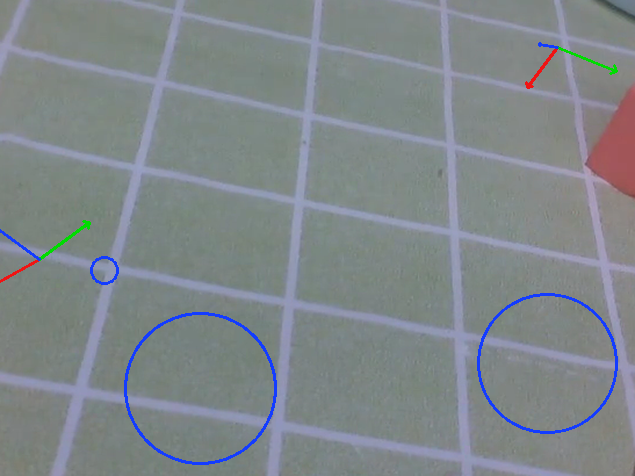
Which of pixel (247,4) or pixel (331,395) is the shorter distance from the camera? pixel (331,395)
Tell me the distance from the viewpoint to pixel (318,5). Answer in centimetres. 37.5
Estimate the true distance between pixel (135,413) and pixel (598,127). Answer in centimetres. 20.1
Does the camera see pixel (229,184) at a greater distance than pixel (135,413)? yep
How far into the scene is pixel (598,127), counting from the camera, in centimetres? 36.5
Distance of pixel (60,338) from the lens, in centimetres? 25.3
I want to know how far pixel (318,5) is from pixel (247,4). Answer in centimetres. 2.7
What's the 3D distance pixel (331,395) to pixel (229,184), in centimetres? 7.5
